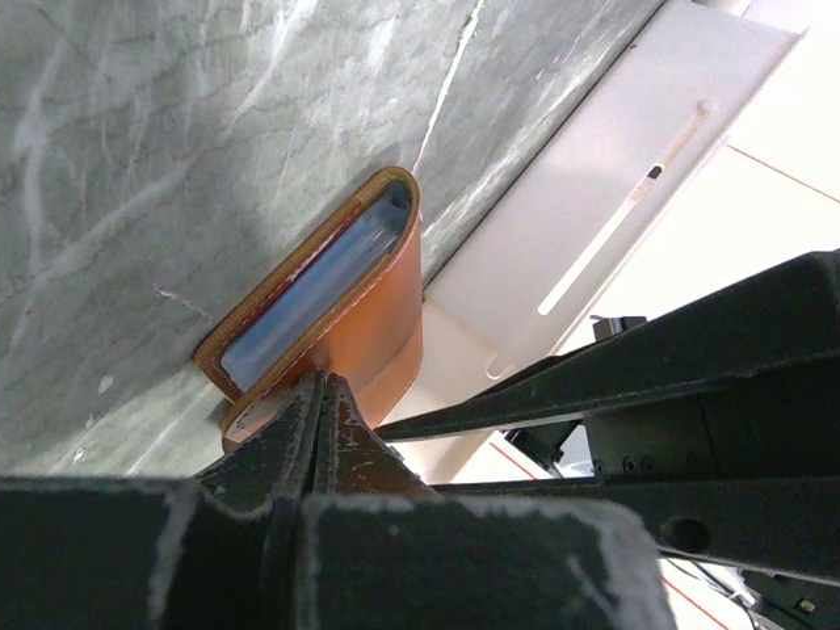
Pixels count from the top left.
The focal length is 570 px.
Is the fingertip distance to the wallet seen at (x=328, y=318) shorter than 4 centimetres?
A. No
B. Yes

B

